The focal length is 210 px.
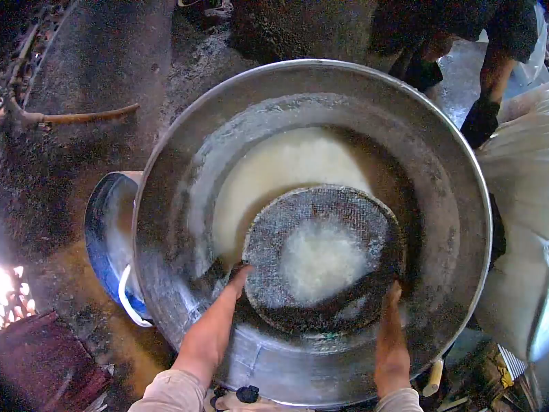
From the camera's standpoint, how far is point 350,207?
0.65m

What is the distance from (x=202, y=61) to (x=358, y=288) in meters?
1.46

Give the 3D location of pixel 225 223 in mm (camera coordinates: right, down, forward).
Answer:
(-189, 67, 795)

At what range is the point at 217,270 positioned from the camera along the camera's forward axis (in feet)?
2.41

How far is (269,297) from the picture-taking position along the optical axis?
0.72m

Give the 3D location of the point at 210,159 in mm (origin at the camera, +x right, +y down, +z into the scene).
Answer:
(-170, -123, 536)

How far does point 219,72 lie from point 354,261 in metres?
1.23

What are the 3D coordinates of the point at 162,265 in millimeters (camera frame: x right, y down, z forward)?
(-282, 145, 461)

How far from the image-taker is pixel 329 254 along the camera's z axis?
70.3 centimetres

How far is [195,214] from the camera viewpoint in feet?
2.01

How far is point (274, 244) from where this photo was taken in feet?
2.34

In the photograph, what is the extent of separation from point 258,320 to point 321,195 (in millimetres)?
479

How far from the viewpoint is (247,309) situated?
66.3cm

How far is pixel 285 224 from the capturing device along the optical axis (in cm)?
70.0

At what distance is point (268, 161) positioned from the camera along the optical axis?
718mm
